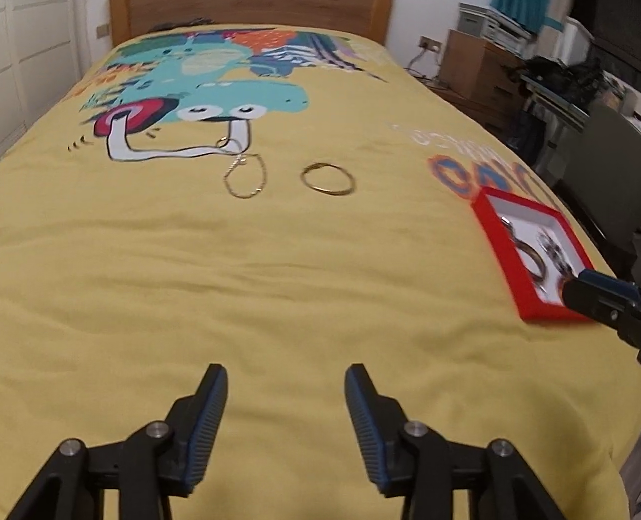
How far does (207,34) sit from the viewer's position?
103.7 centimetres

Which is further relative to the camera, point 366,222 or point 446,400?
point 366,222

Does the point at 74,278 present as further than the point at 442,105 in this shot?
No

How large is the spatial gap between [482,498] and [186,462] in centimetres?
7.9

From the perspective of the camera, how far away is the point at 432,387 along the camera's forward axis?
222mm

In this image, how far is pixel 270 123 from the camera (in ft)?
1.567

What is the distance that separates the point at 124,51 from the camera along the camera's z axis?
92.2 cm

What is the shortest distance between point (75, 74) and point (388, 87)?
1.733 meters

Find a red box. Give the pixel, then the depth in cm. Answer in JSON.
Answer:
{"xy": [484, 215], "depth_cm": 38.4}

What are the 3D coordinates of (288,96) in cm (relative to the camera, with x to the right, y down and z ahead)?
(-6.1, -36.5, 60.8)

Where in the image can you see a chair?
(614, 165)

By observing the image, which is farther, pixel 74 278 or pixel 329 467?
pixel 74 278

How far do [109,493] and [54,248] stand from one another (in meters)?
0.271

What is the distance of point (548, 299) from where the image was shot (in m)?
0.324

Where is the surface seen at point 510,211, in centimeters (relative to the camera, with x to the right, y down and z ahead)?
(31.0, -8.5, 42.6)

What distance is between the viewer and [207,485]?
0.495ft

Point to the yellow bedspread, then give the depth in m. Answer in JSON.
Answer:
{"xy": [270, 274], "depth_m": 0.273}

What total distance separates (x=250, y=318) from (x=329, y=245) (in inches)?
4.36

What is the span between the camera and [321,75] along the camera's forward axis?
2.655ft

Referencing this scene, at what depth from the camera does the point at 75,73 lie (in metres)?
1.118

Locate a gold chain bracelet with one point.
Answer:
(246, 177)

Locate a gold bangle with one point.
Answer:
(328,179)
